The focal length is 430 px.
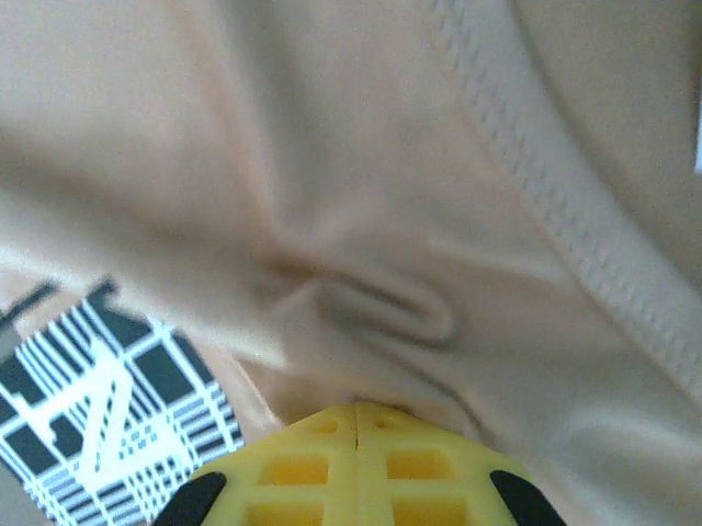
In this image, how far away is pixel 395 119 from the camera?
7.8 centimetres

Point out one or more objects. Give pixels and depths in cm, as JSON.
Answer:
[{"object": "label", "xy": [99, 426], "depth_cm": 11.1}, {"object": "t-shirt", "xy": [363, 197], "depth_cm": 8.3}]

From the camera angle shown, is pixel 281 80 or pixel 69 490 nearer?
pixel 281 80

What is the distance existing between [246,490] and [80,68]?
0.085 meters

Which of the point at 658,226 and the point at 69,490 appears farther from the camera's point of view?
the point at 69,490

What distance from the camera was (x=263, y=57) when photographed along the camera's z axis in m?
0.078

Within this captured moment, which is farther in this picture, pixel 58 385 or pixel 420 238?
pixel 58 385

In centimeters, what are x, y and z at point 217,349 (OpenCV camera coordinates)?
(-3.0, 1.9, 9.6)

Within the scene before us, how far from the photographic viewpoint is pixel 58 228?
93 millimetres

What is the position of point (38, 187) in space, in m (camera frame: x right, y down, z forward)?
(-0.068, -0.016, 0.092)

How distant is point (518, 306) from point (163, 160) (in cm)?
7.8

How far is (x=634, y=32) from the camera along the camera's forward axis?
0.223 feet

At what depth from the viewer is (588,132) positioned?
73 millimetres

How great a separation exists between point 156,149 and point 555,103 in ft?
0.252

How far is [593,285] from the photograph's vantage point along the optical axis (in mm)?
80

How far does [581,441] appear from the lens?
0.088 m

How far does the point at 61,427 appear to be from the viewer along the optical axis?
11.3 centimetres
